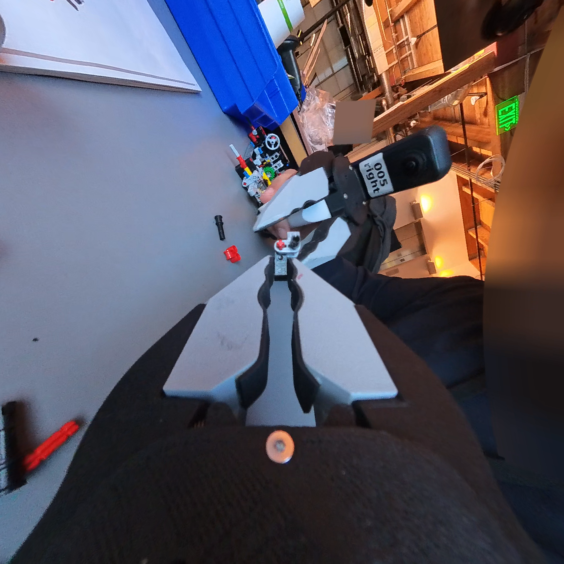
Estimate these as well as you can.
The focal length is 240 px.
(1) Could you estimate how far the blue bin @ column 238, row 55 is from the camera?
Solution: 323 mm
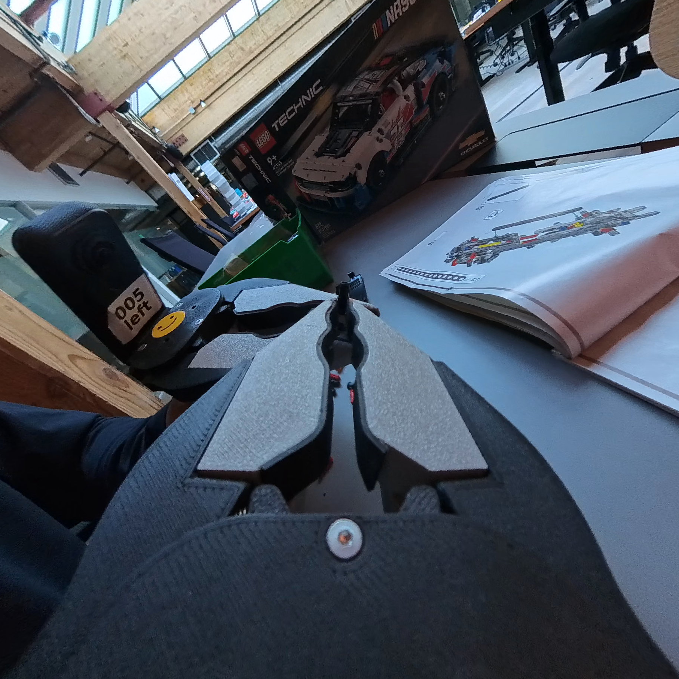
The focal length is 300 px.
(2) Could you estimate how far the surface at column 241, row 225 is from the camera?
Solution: 3702 mm
